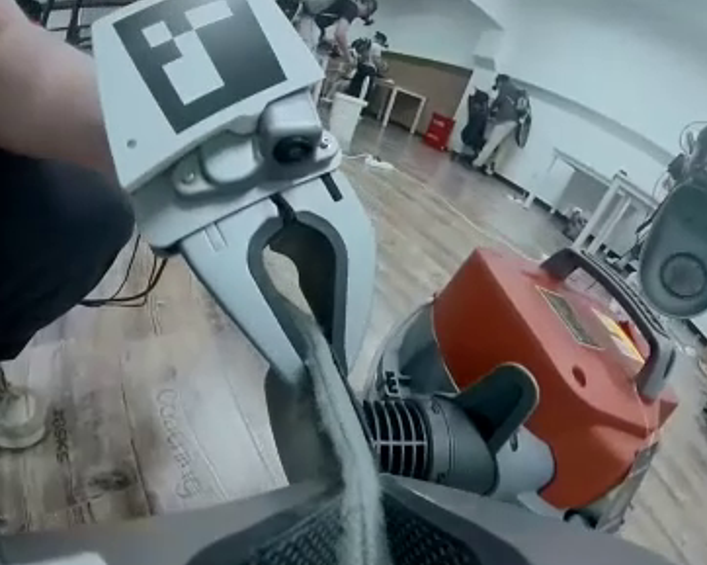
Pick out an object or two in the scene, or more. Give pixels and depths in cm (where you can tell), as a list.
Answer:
- bag [334, 413]
- inlet [420, 433]: 13.0 cm

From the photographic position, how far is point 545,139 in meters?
3.448

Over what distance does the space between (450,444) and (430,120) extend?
17.500 feet

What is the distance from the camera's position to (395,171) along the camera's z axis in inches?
88.94

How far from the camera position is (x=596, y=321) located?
0.723 feet

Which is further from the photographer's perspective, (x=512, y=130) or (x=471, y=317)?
(x=512, y=130)

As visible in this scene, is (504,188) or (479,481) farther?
(504,188)

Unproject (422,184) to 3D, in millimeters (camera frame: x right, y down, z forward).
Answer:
(506, -737, 2167)

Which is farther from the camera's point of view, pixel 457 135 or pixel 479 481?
pixel 457 135

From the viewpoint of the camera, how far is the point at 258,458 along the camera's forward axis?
0.423m

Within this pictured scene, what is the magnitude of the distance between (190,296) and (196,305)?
0.131ft

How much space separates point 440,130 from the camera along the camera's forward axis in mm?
4366

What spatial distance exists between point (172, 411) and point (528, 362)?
0.542 metres

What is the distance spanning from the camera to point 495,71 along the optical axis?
3677 millimetres

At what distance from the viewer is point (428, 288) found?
0.997 m

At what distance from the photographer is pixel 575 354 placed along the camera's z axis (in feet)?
0.538

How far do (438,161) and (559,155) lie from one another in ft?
4.407

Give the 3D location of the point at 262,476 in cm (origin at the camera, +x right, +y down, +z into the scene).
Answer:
(-15.1, 30.4, 40.1)
